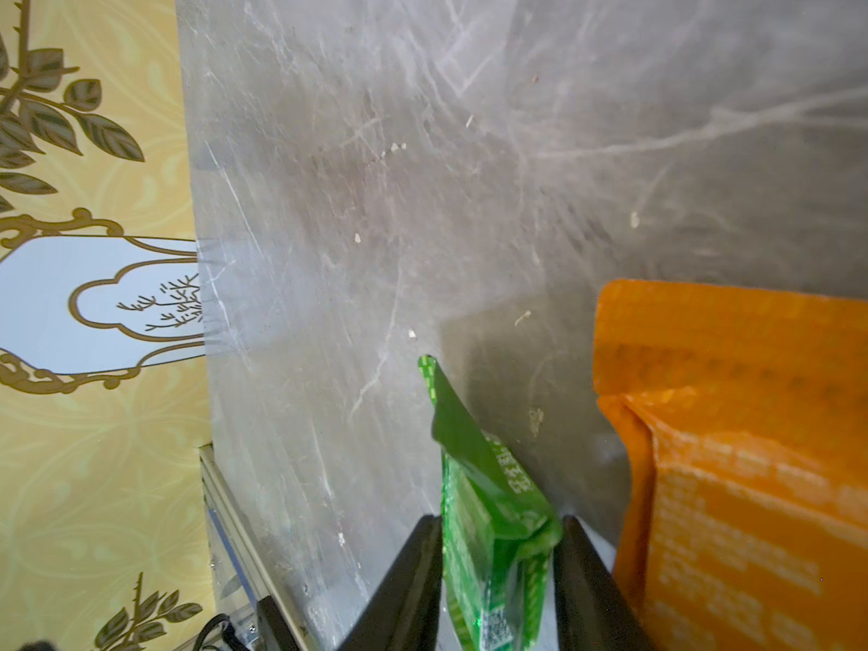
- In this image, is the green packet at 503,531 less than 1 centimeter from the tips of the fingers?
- no
